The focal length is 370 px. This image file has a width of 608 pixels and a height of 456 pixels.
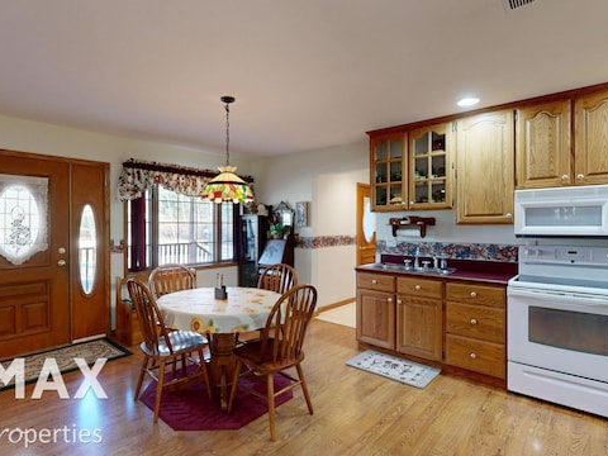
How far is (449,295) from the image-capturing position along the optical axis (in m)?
3.25

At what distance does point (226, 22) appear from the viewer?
181cm

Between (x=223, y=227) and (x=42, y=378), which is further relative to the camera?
(x=223, y=227)

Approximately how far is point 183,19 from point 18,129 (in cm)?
266

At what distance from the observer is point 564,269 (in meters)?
3.11

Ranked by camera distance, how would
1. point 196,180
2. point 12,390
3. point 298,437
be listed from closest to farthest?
point 298,437, point 12,390, point 196,180

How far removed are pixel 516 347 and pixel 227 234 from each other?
376cm

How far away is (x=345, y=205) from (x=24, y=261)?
4178 mm

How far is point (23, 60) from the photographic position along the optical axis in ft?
6.96

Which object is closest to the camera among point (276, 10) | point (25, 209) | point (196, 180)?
point (276, 10)

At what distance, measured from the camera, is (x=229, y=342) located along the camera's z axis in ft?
9.43

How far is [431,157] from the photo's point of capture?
12.0 feet

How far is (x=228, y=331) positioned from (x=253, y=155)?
3.47 m

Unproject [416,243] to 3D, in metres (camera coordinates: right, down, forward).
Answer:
(1.19, 0.17, 4.02)

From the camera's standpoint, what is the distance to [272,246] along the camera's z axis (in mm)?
5071

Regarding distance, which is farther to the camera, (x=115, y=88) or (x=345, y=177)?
(x=345, y=177)

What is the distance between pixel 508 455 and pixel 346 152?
11.1 feet

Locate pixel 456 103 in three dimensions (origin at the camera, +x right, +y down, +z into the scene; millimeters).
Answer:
(1274, -1050, 3172)

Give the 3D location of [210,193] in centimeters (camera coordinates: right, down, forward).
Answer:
(-72, -27, 275)

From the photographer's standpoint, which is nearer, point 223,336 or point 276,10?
point 276,10

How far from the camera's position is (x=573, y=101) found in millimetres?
2943

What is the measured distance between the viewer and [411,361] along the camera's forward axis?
11.7ft

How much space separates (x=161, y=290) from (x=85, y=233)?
4.13 ft
